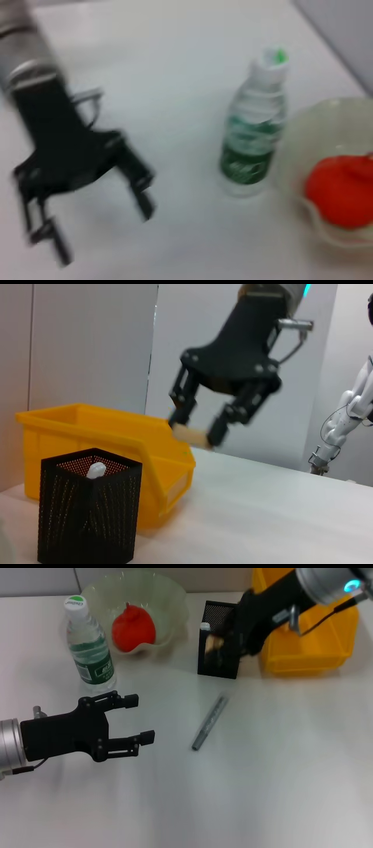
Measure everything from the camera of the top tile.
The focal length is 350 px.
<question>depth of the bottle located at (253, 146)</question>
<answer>35.3 centimetres</answer>
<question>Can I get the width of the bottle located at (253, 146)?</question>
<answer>5.7 centimetres</answer>
